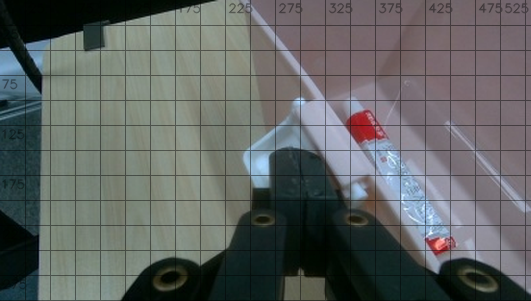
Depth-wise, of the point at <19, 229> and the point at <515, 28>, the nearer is the point at <515, 28>.
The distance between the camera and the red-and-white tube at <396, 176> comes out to 201 mm.
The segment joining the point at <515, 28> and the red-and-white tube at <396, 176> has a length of 117 mm.
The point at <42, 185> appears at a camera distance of 222 mm.
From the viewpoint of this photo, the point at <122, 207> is 212 mm away.
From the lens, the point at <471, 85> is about 218 mm away.
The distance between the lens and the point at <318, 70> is 233 mm.
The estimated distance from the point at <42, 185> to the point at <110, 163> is 52 mm.
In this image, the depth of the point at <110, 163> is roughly 231 mm.
